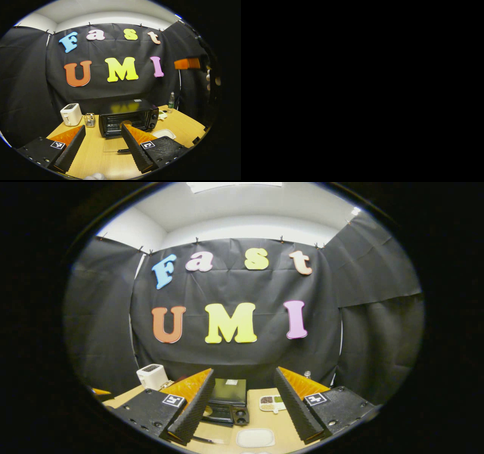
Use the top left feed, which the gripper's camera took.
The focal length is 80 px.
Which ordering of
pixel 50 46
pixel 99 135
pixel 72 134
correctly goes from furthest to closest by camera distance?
pixel 50 46, pixel 99 135, pixel 72 134

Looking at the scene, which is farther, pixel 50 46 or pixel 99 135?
pixel 50 46

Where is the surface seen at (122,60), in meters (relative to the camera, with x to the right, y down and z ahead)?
(0.030, -0.339, 0.775)

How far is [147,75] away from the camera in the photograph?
82.2 centimetres

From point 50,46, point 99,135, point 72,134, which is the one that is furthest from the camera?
point 50,46

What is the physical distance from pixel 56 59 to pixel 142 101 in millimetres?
961

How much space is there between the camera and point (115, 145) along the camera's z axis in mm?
324

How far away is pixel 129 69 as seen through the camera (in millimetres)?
787

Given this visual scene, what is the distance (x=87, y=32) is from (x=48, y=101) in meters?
1.019

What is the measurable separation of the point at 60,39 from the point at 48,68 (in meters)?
0.463

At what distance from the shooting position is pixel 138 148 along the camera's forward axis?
66 millimetres

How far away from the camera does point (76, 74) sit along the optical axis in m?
0.691

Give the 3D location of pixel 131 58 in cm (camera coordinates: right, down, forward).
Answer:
(13.0, -36.9, 78.1)

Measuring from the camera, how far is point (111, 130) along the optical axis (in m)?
0.402

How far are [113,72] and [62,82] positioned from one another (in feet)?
1.785

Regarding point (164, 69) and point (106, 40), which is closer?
point (106, 40)

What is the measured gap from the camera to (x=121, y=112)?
1.228 ft

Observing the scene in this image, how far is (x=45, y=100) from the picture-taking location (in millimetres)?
533

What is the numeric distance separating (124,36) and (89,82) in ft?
2.405

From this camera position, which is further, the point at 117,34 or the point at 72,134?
the point at 117,34

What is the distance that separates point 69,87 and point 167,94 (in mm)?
1147

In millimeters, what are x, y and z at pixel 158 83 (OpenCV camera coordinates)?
(454, -84, 858)

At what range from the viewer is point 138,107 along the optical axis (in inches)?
16.26
